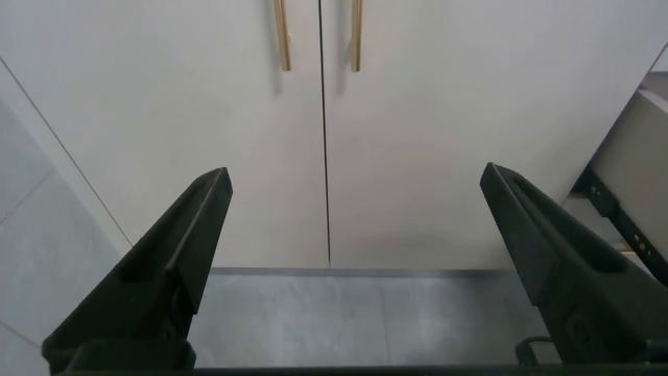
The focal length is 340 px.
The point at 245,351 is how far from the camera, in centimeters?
about 72.6 centimeters

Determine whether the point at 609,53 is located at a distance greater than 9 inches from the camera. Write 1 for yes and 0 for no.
1

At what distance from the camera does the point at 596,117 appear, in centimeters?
about 46.0 centimeters

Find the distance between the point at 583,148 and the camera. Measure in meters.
about 0.497 meters

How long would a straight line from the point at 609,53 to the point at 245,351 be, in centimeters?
about 79.3 centimeters

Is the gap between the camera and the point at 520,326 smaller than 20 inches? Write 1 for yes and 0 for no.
0

